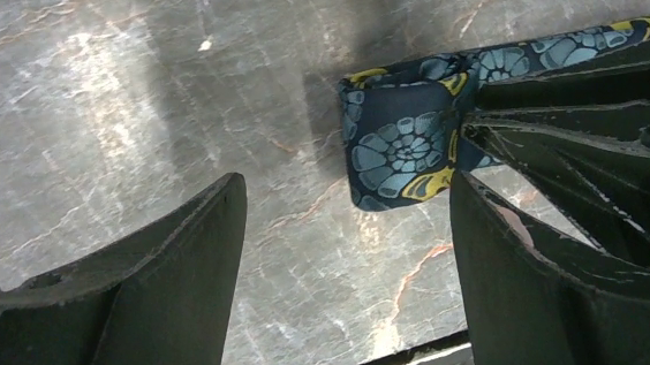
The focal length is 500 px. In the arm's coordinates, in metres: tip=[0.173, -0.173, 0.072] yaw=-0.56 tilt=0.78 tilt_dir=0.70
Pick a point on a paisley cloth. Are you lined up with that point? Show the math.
Paisley cloth: pixel (407, 99)
Where the gripper would land if lowered vertically: (303, 144)
Error right in the picture ≈ 0.028 m
Error up in the picture ≈ 0.023 m
Picture right, in the arm's axes = (cos(yaw), sin(yaw)) = (cos(-0.56), sin(-0.56)) = (0.847, -0.531)
Picture up, in the arm's axes = (-sin(yaw), cos(yaw)) = (0.531, 0.847)
Move = error right * picture right + error up * picture up = 0.028 * (0.847, -0.531) + 0.023 * (0.531, 0.847) = (0.036, 0.005) m
New position = tip + move = (0.173, -0.173) + (0.036, 0.005) = (0.209, -0.168) m
Distance to move = sqrt(0.036^2 + 0.005^2) = 0.036 m
Lined up (within 0.02 m)? 0.036 >= 0.02, so no
